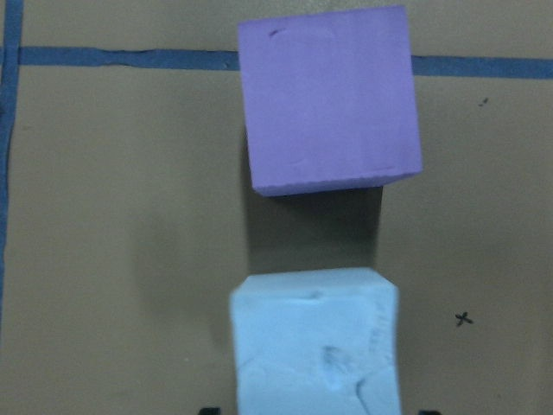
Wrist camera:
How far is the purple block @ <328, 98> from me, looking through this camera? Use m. Approx. 0.14 metres
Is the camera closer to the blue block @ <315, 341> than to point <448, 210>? Yes
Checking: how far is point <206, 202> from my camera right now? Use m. Approx. 0.20 metres
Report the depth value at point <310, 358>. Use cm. Approx. 14 centimetres
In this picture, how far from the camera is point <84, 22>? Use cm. Approx. 20 centimetres
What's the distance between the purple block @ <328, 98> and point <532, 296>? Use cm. Approx. 14 centimetres
